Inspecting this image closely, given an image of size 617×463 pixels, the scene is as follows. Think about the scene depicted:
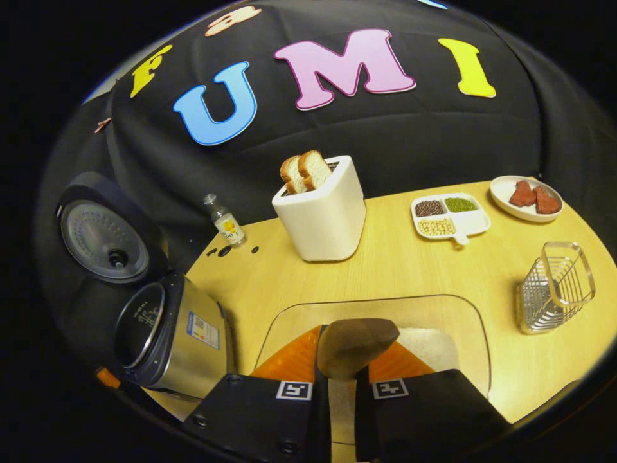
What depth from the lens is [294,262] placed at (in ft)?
1.46

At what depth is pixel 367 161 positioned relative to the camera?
0.57 metres

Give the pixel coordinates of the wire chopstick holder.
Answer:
(554, 285)

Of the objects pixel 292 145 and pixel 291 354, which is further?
pixel 292 145

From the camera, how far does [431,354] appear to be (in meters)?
0.17

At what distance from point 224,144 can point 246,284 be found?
0.50 meters

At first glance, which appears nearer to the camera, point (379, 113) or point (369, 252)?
point (369, 252)

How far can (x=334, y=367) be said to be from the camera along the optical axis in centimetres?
7.6

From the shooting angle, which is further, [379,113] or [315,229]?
[379,113]

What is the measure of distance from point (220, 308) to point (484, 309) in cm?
43.6

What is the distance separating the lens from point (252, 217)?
0.75 meters

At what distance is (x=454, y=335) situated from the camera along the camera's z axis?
17.8 centimetres

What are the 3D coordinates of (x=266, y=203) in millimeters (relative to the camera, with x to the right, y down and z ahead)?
(-149, -110, 706)

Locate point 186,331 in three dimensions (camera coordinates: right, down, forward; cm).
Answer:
(-17.8, 15.2, 21.8)

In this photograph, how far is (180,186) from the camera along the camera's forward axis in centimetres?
67.6

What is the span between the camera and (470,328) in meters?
0.17

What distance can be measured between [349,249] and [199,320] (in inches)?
11.78

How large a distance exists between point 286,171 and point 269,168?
313 millimetres

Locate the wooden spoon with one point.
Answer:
(354, 343)
